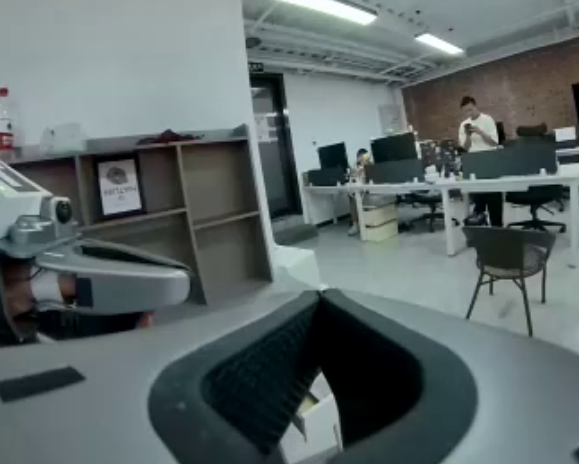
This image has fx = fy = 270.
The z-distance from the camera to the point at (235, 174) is 3.5 ft.
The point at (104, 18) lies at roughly 2.3 ft from the camera.
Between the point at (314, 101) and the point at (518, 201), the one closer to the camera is the point at (518, 201).
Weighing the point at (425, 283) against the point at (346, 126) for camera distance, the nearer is the point at (425, 283).
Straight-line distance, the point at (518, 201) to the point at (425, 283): 4.5 ft.
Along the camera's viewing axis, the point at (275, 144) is 14.0 ft out.
